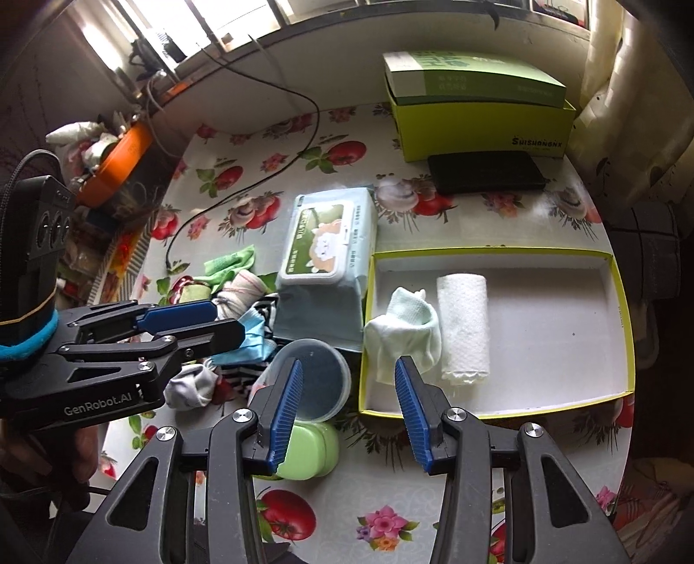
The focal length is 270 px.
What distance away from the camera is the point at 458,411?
0.077 metres

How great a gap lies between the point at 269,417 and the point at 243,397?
23.0 centimetres

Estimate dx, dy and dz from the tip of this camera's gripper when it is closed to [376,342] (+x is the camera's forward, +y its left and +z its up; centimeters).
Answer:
(8.0, -2.3, -0.1)

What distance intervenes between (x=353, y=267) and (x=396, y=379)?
0.132 meters

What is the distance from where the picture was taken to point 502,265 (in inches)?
9.65

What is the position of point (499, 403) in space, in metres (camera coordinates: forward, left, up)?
(0.202, -0.140, -0.100)

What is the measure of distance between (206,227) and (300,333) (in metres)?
0.308

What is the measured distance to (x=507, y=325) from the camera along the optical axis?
22.7cm

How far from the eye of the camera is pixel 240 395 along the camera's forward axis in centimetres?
28.1

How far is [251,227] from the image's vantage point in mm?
381

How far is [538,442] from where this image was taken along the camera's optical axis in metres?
0.057

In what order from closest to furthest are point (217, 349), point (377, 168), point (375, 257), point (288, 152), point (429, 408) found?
1. point (429, 408)
2. point (217, 349)
3. point (375, 257)
4. point (377, 168)
5. point (288, 152)

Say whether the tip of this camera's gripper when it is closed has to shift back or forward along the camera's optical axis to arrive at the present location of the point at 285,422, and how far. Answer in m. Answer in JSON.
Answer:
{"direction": "back", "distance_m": 0.043}

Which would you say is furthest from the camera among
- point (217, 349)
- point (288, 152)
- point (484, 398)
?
point (288, 152)

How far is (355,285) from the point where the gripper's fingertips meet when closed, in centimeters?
10.8

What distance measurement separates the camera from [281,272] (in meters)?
0.244

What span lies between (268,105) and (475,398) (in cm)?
61.3

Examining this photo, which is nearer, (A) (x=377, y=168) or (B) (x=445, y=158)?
(B) (x=445, y=158)

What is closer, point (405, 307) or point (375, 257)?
point (405, 307)

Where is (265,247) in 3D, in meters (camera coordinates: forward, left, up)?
(0.355, 0.112, 0.065)

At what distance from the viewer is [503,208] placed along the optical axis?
0.917ft

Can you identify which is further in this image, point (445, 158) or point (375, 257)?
point (445, 158)

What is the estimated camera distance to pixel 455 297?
0.231 metres

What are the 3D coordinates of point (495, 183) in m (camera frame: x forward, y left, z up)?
(0.286, -0.192, 0.145)

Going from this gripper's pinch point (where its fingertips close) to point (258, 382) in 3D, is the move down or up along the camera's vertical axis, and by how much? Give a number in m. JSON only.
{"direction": "down", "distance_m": 0.040}

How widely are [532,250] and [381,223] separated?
181 millimetres

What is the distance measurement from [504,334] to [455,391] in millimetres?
73
